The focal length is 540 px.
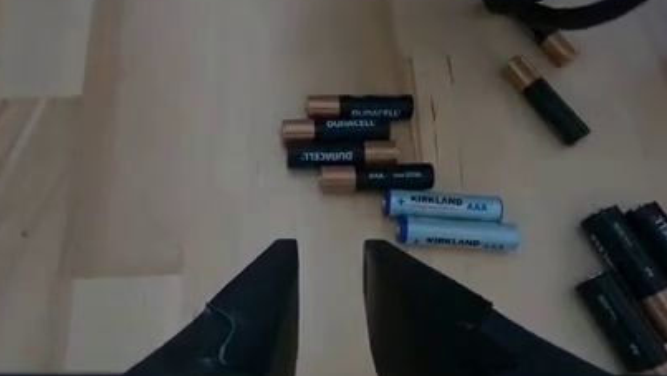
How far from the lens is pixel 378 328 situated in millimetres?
101

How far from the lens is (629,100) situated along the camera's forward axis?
0.241m

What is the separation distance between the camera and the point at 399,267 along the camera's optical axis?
93 millimetres

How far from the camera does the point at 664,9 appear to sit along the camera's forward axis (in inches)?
10.29

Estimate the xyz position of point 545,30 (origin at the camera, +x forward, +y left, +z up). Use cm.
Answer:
(24.4, -9.1, 6.8)

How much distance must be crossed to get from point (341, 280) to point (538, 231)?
0.078 m

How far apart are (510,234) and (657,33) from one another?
0.129m

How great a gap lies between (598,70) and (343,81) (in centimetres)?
11.1

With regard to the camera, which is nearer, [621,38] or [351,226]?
[351,226]

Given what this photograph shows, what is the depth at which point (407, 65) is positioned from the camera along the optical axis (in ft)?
0.781

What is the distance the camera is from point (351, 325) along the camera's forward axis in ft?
0.639

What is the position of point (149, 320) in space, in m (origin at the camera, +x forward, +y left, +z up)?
(0.188, 0.066, -0.047)

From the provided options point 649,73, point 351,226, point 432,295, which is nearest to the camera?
point 432,295

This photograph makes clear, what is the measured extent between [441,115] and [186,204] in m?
0.111

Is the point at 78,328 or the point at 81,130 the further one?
the point at 81,130

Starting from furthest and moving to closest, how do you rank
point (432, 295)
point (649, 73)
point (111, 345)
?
point (649, 73), point (111, 345), point (432, 295)

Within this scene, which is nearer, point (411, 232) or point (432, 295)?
point (432, 295)

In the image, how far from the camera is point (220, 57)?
23.2cm

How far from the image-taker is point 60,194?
0.663 ft

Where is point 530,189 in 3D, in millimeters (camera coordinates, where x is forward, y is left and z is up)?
(221, -76, -1)

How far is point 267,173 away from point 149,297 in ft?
0.212

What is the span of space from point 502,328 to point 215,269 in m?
0.142

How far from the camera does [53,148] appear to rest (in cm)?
20.9
